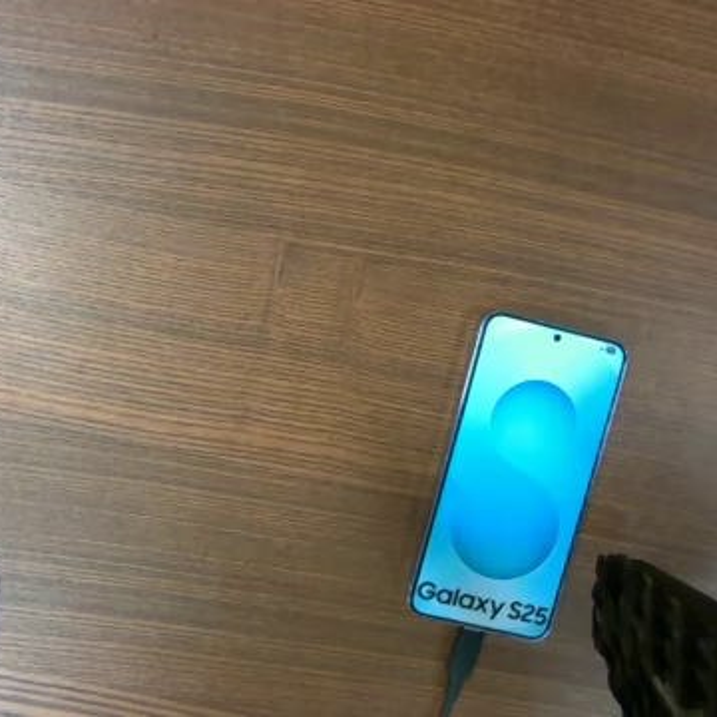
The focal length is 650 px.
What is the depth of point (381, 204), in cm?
29.6
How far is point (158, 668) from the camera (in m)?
0.305
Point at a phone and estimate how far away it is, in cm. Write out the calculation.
Position in the image: (546, 371)
Endpoints: (477, 628), (558, 330)
Span in the image = sqrt((558 - 477)^2 + (628 - 330)^2) = 309 px
Physical span ≈ 14.5 cm
Distance from the camera = focal length * physical span / span in the image = 650 * 14.5 / 309 = 30.5 cm
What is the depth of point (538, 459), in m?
0.299
